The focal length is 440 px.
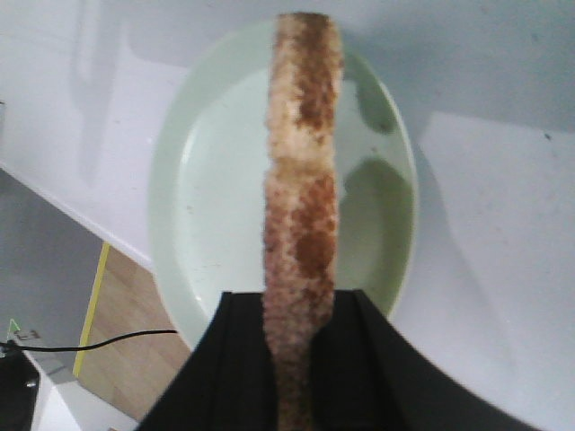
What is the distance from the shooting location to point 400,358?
0.305 feet

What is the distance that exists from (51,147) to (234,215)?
0.287 metres

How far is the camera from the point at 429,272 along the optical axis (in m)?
0.198

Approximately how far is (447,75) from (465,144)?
0.106 ft

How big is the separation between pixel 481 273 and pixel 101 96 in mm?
349

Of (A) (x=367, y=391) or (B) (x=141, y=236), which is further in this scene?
(B) (x=141, y=236)

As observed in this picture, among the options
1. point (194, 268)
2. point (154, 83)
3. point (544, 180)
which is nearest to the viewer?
point (544, 180)

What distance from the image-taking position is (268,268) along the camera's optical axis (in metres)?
0.100

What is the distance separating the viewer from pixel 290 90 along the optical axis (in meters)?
0.092

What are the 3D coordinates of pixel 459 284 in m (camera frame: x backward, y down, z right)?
(-0.190, 0.034, 0.075)

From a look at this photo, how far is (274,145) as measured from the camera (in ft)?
0.312

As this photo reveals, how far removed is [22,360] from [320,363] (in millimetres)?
478

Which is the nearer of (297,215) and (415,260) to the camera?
(297,215)

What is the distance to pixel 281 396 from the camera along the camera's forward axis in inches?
4.01

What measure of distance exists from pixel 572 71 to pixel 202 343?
166 mm

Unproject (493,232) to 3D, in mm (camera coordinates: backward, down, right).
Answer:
(-183, 11, 86)

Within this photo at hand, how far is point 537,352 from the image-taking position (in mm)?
171

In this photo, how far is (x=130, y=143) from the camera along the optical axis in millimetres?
364

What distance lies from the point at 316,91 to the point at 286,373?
0.063 meters

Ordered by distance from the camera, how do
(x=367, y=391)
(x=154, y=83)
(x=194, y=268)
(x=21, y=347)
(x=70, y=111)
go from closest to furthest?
1. (x=367, y=391)
2. (x=194, y=268)
3. (x=154, y=83)
4. (x=70, y=111)
5. (x=21, y=347)

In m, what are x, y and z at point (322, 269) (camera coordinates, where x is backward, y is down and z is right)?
(-0.098, 0.014, 0.008)

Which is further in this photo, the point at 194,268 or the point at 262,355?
the point at 194,268

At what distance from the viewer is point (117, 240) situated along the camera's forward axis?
1.214 ft
